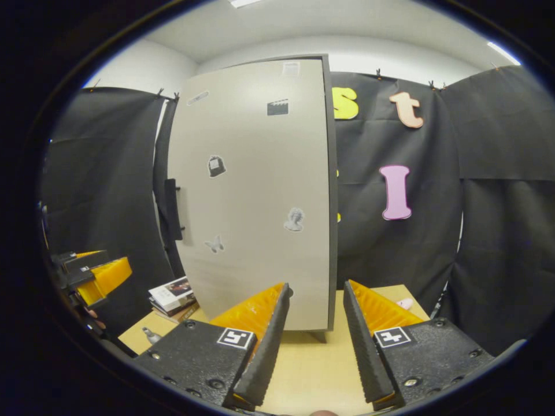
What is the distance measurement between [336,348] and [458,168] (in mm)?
1090

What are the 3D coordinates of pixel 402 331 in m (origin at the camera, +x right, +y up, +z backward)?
(0.055, -0.067, -0.053)

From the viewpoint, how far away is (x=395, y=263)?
78.1cm

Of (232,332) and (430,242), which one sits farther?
(430,242)

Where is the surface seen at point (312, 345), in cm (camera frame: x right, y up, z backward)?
(8.6, -51.4, -44.4)

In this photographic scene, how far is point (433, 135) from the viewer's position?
2.048 feet

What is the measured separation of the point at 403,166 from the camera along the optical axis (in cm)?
71.4

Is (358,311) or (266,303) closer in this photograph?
(358,311)

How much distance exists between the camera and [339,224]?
851mm

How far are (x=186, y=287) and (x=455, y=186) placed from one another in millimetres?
1359

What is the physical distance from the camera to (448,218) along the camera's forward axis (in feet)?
2.114

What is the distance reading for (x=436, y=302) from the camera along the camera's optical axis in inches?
28.02

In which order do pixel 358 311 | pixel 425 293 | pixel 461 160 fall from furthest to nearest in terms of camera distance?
pixel 425 293
pixel 461 160
pixel 358 311

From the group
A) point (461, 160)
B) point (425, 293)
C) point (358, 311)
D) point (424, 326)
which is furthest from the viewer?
point (425, 293)

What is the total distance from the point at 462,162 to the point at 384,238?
64.1cm

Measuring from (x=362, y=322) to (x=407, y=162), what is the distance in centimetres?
91.1

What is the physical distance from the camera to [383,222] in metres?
0.781

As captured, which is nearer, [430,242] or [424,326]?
[424,326]

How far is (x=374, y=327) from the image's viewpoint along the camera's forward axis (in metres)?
0.069

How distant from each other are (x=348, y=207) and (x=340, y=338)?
647 mm

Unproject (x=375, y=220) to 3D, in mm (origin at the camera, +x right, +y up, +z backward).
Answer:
(465, -67, -793)

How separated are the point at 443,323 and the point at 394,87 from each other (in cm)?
116.5

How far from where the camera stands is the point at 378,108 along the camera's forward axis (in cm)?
71.5
